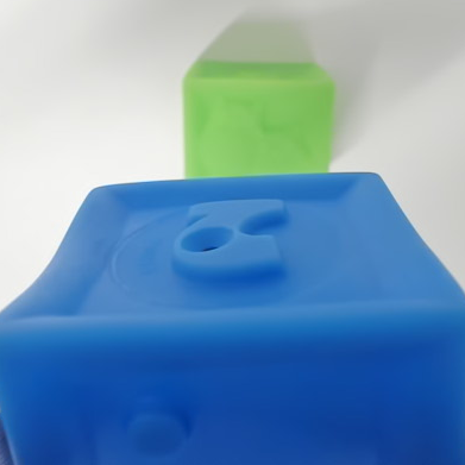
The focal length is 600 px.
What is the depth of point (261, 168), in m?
0.225
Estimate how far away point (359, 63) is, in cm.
26.2
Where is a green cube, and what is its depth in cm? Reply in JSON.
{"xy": [256, 117], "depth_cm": 21.8}
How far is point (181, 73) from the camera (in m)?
0.265
